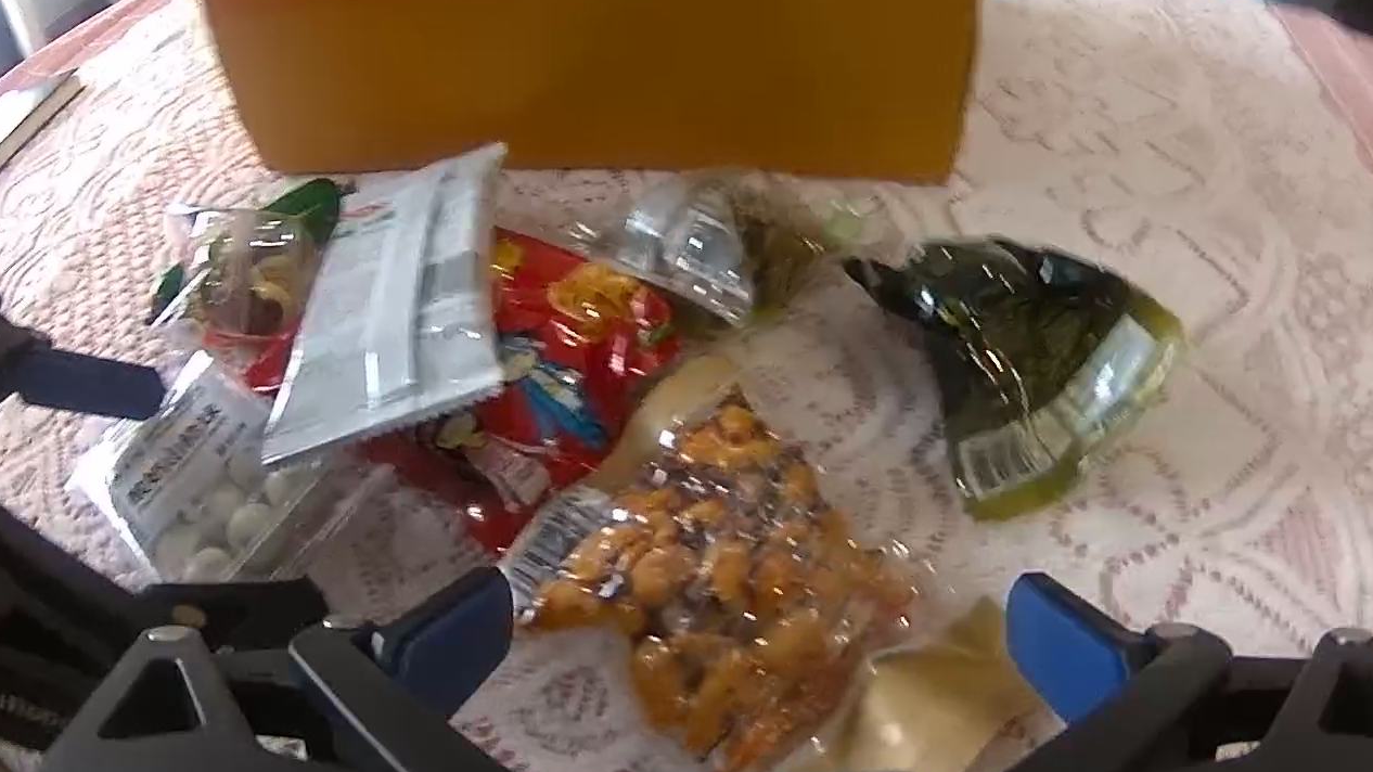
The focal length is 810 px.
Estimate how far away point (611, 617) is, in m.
0.16
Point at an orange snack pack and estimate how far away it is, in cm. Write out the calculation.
Position in the image: (730, 579)
Edges: (617, 498), (842, 697)
Apparent span = √((842 − 617)² + (697 − 498)²) = 300 px
Real span ≈ 6.2 cm
Depth = focal length × real span / apparent span = 810 × 6.2 / 300 = 16.7 cm
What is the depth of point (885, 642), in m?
0.17
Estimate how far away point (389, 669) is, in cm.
8.5
